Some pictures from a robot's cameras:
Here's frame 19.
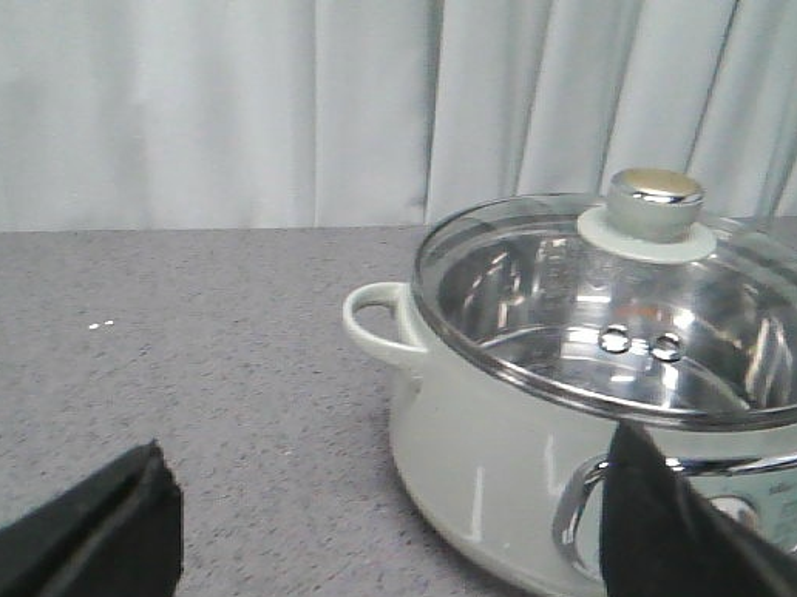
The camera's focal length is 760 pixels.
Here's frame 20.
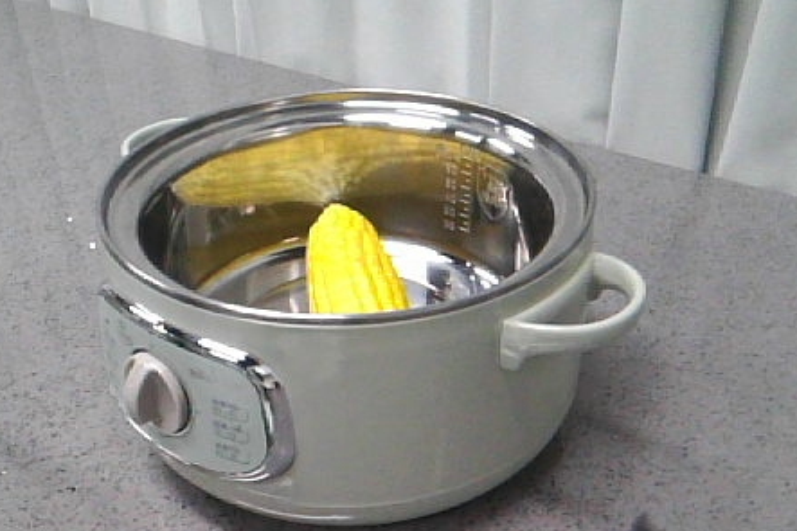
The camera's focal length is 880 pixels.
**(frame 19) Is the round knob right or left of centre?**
Right

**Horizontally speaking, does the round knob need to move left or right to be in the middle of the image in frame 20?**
Right

